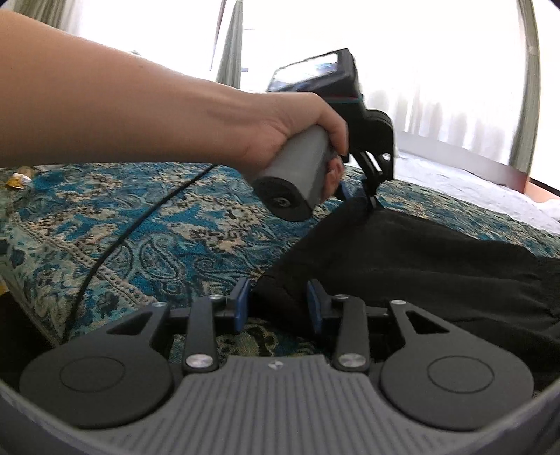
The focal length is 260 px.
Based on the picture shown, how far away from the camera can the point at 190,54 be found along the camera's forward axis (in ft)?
4.939

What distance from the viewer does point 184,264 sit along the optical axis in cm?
18.6

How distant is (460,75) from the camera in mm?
1225

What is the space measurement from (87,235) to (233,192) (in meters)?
0.195

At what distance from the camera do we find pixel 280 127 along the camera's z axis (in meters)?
0.161

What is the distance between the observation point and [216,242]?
22.3 cm

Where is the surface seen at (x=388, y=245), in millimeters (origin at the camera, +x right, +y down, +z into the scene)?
(115, 27, 255)

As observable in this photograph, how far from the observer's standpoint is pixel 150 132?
12.0cm

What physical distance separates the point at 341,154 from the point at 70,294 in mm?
238

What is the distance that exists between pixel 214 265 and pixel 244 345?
7.6 centimetres

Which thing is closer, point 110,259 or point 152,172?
point 110,259

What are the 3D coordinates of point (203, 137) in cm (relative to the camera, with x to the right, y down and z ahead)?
(-4.1, -4.6, 13.7)

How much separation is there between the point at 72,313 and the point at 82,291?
0.022m

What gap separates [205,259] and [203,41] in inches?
78.71

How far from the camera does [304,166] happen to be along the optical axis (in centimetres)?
15.5

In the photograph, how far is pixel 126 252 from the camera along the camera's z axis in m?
0.186

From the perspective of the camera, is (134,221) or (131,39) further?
(131,39)

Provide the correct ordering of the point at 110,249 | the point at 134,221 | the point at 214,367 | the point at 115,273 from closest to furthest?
1. the point at 214,367
2. the point at 115,273
3. the point at 110,249
4. the point at 134,221

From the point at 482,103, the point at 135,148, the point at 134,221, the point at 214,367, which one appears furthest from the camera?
the point at 482,103

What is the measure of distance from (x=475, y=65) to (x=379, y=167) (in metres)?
1.800

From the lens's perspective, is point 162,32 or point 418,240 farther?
point 162,32

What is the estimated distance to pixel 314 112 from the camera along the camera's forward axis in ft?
0.570

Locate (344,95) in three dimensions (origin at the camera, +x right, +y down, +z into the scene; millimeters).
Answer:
(57, -108, 202)
